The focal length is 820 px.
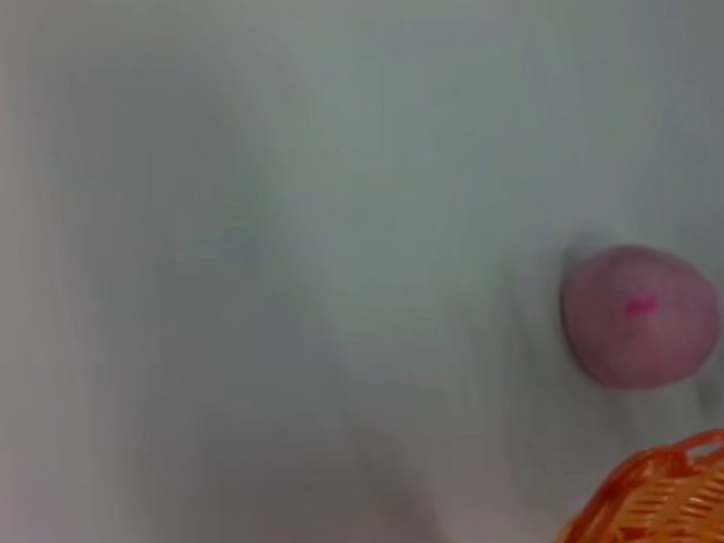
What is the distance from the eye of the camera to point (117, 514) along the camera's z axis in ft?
0.71

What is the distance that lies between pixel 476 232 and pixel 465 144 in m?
0.04

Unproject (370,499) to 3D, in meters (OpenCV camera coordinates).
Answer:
(0.003, 0.074, 0.269)

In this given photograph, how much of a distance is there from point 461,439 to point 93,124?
0.550 feet

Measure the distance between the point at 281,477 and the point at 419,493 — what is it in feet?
0.18

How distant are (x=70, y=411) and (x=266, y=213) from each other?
9.4 centimetres

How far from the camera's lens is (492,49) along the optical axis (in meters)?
0.39

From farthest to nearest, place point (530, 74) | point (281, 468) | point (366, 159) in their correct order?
point (530, 74), point (366, 159), point (281, 468)

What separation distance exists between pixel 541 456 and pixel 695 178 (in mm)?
226

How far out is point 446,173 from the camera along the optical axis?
1.124 feet

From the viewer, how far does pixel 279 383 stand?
0.26 metres

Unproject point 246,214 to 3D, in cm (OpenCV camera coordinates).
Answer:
(-3.9, -1.9, 27.3)

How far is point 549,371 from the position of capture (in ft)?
1.13

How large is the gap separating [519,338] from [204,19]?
17.5 cm

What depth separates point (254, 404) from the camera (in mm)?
253

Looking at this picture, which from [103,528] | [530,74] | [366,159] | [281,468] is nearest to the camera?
[103,528]

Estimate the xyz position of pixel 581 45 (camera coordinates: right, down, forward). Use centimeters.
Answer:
(11.6, -12.1, 44.1)

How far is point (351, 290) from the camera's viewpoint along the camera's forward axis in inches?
11.45

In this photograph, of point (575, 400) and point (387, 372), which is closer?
point (387, 372)

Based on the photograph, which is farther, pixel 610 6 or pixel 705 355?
pixel 610 6

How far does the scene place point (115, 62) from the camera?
25.9 centimetres

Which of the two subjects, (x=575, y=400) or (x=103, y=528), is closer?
(x=103, y=528)

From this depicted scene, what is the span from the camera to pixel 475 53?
380mm
